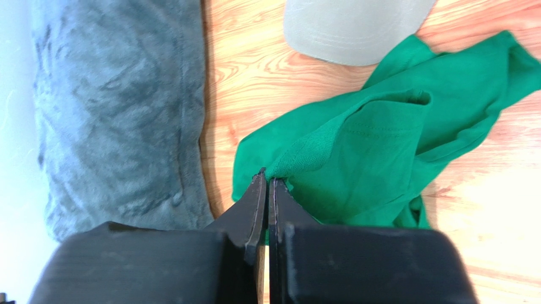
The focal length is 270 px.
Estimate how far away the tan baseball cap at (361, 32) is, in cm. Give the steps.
True span ≈ 14.5 cm
Endpoints: (284, 32), (413, 32)
Span in the image = 413 - 284 = 129 px
Distance from the camera = focal length * true span / span in the image = 270 * 14.5 / 129 = 30.3 cm
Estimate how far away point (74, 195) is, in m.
0.402
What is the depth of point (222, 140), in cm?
44.1
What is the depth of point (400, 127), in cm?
22.8
